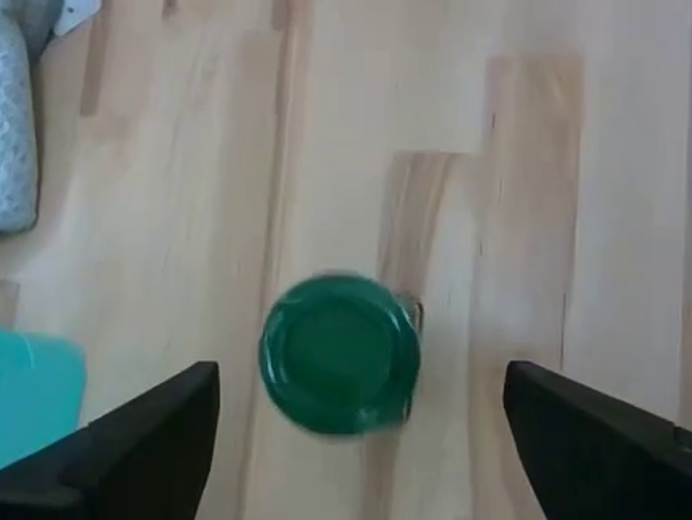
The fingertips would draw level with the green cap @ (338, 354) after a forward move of 1.2 inches.
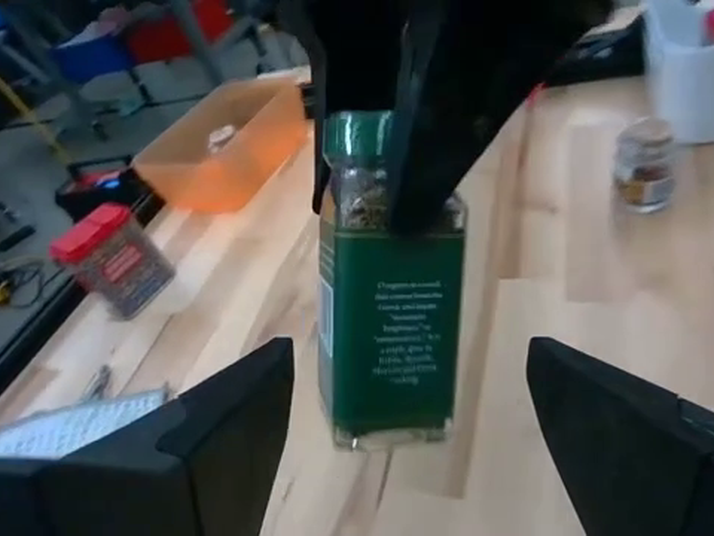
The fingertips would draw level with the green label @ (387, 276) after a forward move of 1.7 inches.
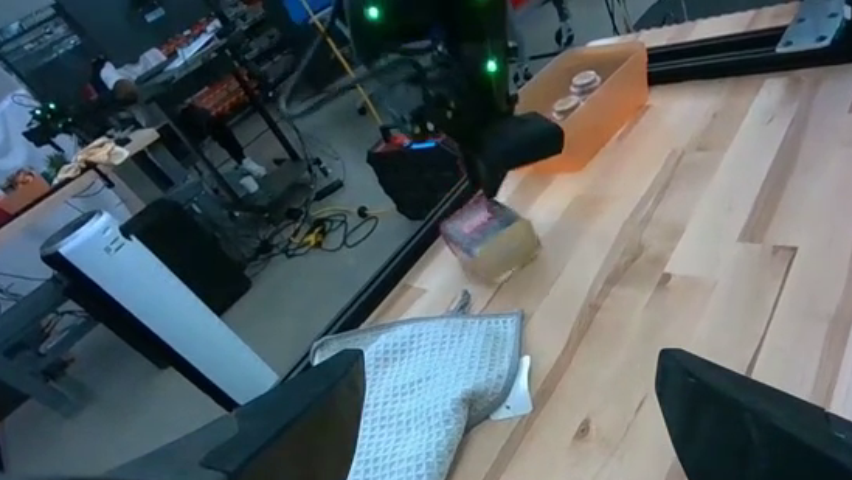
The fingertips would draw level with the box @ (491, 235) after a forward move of 14.9 inches.
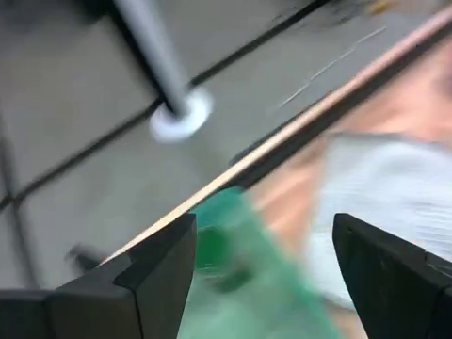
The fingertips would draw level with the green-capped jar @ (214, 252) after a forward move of 5.0 inches.
